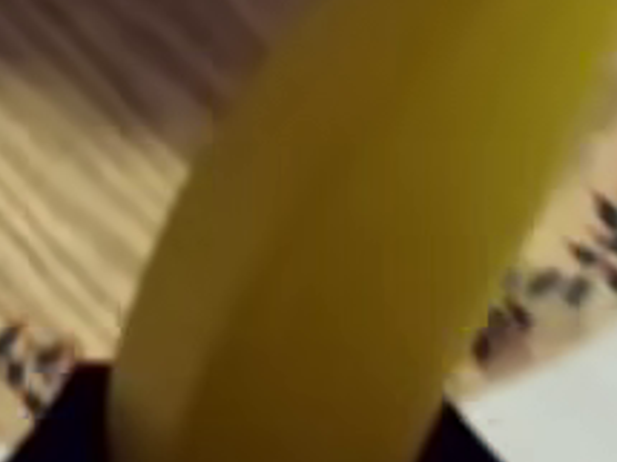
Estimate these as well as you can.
Q: what is distance of the spot at (526, 308) to the camera
(Unit: meters) Just the number.
A: 0.254
Q: How much distance separates the camera from the spot at (144, 78) (meters)? Just the number.
A: 0.209
Q: When you look at this photo, can you tell me which of the two, the spot at (210, 24) or the spot at (581, 242), is positioned farther away from the camera that took it?
A: spot at (581, 242)
